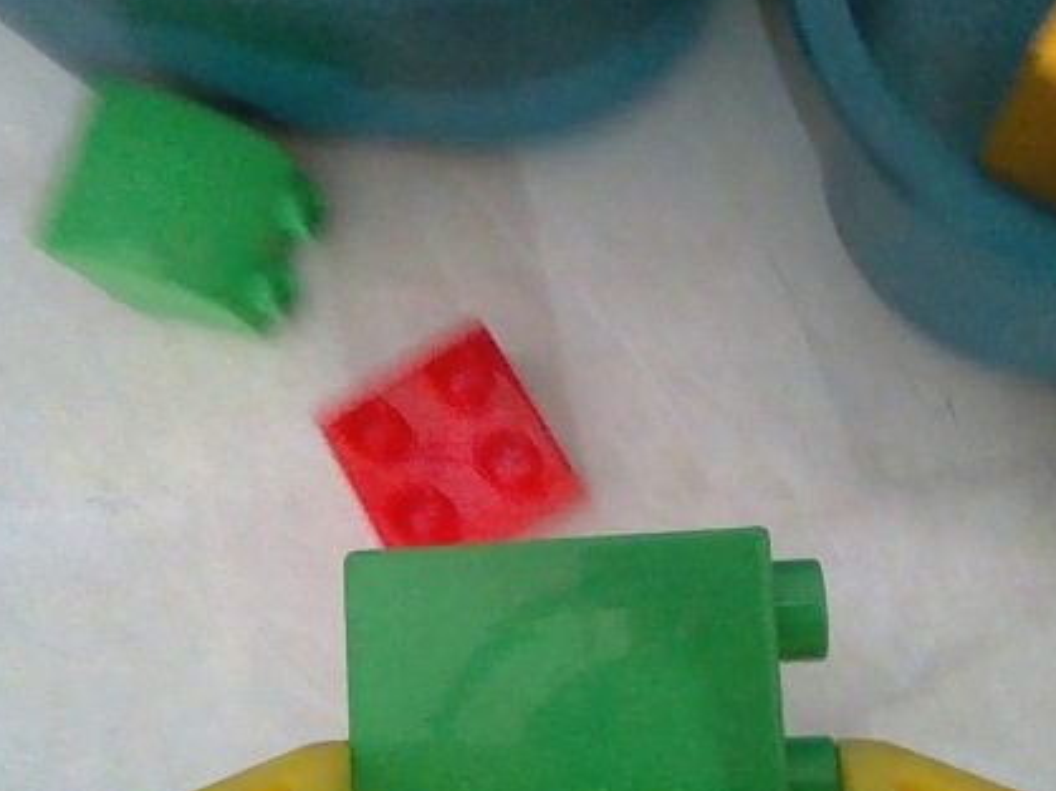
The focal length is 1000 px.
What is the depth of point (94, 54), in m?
0.166
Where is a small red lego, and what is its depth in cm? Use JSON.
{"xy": [453, 433], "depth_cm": 15.5}
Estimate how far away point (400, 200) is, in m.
0.188
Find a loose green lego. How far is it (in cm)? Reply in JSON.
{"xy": [175, 211], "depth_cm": 16.5}
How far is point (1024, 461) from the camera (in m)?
0.162
